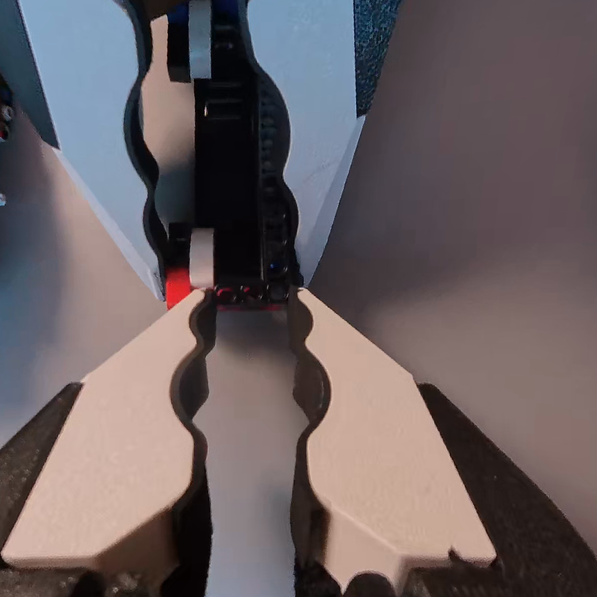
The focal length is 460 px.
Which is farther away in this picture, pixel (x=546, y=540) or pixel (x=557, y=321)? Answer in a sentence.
Pixel (x=557, y=321), it's more distant.
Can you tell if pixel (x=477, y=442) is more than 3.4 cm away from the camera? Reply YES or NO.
YES
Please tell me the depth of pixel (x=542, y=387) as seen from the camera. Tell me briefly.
Around 17.7 cm.
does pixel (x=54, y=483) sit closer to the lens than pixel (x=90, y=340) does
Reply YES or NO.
YES
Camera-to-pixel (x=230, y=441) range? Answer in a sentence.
Pixel (x=230, y=441) sits about 17.1 cm away.
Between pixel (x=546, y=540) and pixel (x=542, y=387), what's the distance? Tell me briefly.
About 12.2 cm.
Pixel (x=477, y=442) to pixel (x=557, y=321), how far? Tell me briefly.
approx 11.7 cm
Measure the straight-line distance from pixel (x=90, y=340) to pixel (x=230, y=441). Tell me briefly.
Close to 6.8 cm.
